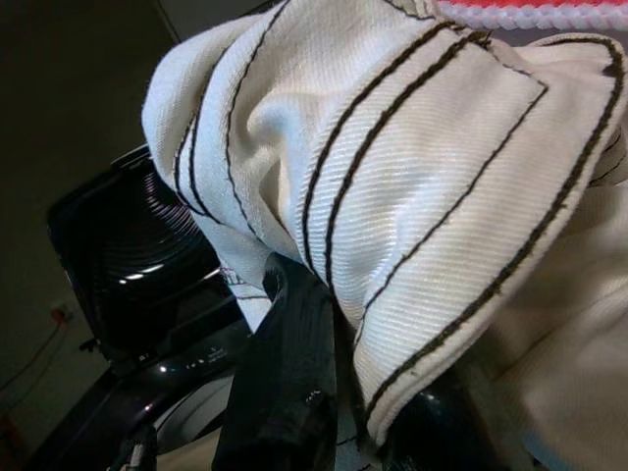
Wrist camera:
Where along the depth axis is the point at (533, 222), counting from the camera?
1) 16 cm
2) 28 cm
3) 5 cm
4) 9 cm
3) 5 cm
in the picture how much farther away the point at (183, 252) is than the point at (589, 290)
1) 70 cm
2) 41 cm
1) 70 cm
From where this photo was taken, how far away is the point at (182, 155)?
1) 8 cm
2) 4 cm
1) 8 cm
